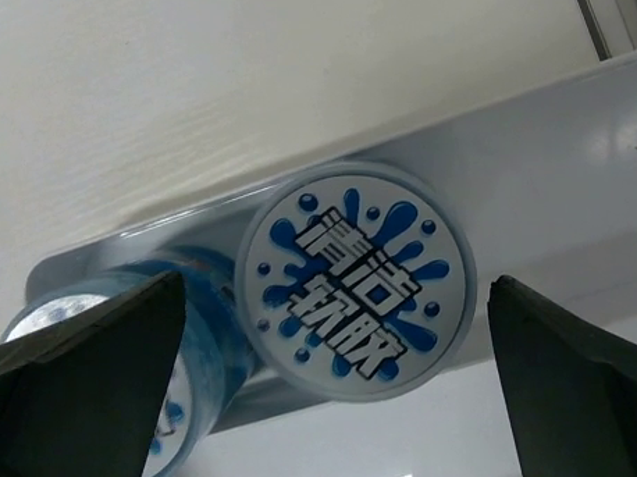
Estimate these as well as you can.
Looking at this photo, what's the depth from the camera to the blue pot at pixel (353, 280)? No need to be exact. About 6 in from the camera.
